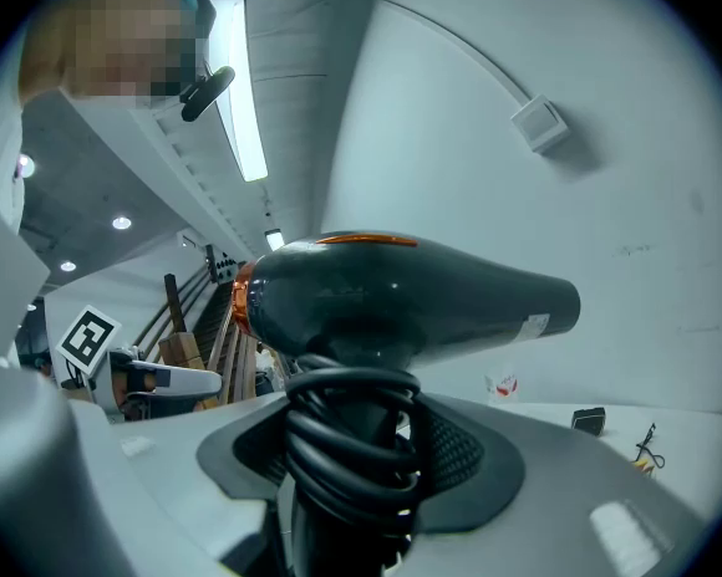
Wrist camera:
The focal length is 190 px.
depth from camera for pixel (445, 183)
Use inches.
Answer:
Approximately 20.5 in.
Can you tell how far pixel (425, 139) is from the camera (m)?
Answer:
Roughly 0.514 m.
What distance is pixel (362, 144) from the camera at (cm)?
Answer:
That's 85.0 cm.
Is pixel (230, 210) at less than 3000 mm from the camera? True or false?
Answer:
True.
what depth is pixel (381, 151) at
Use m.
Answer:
Roughly 0.742 m.
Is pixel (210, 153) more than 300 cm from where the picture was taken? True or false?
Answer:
False.
